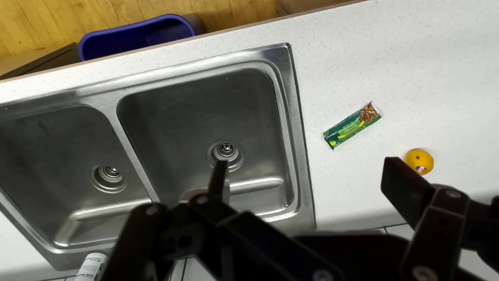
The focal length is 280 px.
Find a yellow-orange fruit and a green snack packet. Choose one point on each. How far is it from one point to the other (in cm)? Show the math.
Yellow-orange fruit: at (420, 160), depth ≈ 68.8 cm
Green snack packet: at (352, 125), depth ≈ 65.8 cm
Offset across the image ≈ 19.3 cm
Depth offset = 68.8 - 65.8 = 3.0 cm
Straight-line distance = √(offset across the image² + depth offset²) = √(19.3² + 3.0²) = 19.5 cm
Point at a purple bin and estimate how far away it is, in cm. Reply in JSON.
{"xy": [124, 41], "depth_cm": 91.3}
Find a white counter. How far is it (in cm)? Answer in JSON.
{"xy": [351, 70], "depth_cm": 59.1}
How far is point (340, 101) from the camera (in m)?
0.63
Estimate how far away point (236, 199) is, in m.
0.89
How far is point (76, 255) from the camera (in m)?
0.88
